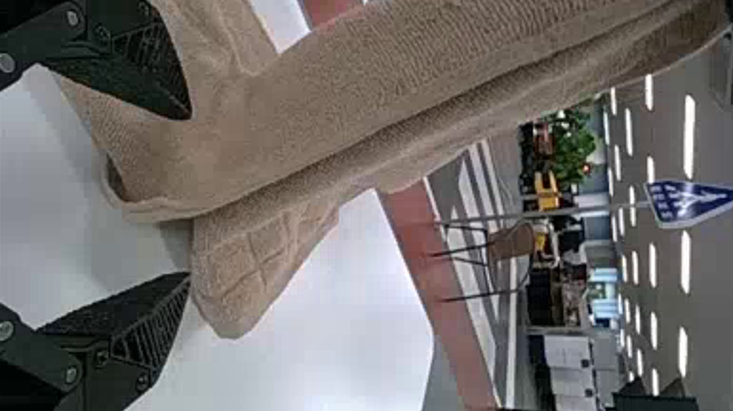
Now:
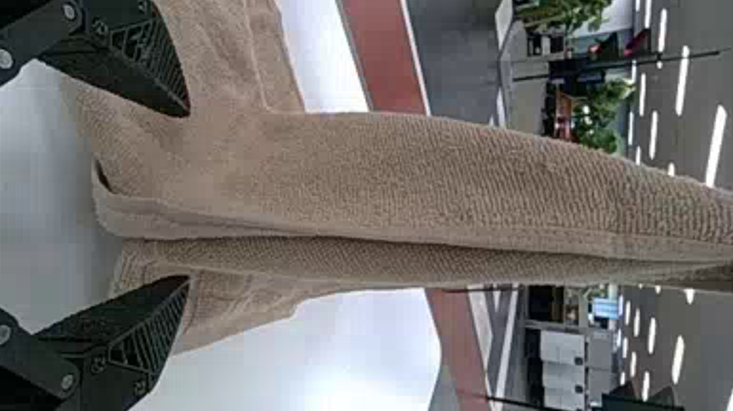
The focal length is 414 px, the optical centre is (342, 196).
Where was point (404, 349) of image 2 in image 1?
[390, 329]
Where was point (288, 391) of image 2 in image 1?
[245, 361]
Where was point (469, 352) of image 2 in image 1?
[474, 366]
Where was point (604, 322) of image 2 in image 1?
[606, 323]
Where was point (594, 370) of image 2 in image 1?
[602, 371]
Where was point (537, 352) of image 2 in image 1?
[543, 359]
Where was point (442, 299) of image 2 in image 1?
[440, 310]
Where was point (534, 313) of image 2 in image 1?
[535, 318]
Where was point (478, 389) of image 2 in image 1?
[488, 402]
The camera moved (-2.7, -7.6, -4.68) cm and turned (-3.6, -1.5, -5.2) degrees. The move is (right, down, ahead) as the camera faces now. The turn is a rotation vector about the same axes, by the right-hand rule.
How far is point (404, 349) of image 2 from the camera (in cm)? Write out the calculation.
Same point in image 1: (390, 329)
Lens distortion: small
Without the rotation = (390, 329) rotated by (3.6, 1.5, 5.2) degrees = (389, 305)
Disparity in y = 305 − 349 = -44 px
Pixels from centre = 305 − 196 = 109 px
Depth = (focal length × move down − pixels from centre × move ahead) ÷ disparity = (414 × (-7.6) − 109 × (-4.68)) ÷ (-44) = (-3146.4 − (-510.12)) ÷ (-44) = -2636.28 ÷ (-44) = 59.9 cm
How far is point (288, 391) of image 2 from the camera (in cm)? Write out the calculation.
Same point in image 1: (245, 361)
Lens distortion: small
Without the rotation = (245, 361) rotated by (3.6, 1.5, 5.2) degrees = (245, 322)
Disparity in y = 322 − 391 = -69 px
Pixels from centre = 322 − 196 = 126 px
Depth = (focal length × move down − pixels from centre × move ahead) ÷ disparity = (414 × (-7.6) − 126 × (-4.68)) ÷ (-69) = (-3146.4 − (-589.68)) ÷ (-69) = -2556.72 ÷ (-69) = 37.1 cm
